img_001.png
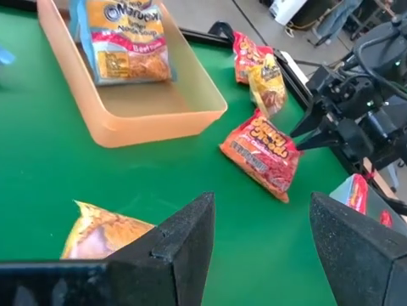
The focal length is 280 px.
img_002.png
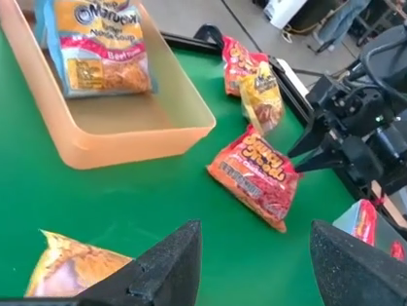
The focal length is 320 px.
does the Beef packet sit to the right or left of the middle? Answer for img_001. Left.
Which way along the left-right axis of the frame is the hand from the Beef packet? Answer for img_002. Right.
